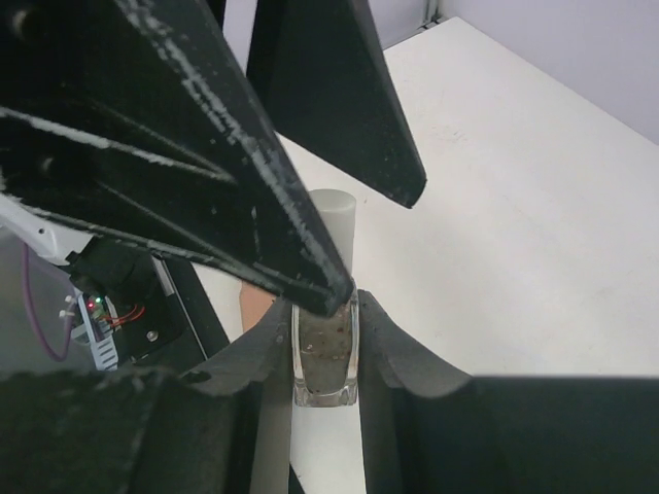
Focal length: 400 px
Looking at this photo, is pixel (212, 345) farther from the camera than pixel (358, 391)? True or false?
=> true
Please compare pixel (317, 320) and pixel (549, 233) and say which is nearer to the camera.
=> pixel (317, 320)
Camera-wise, pixel (315, 451) or pixel (415, 101), which is closer?
=> pixel (315, 451)
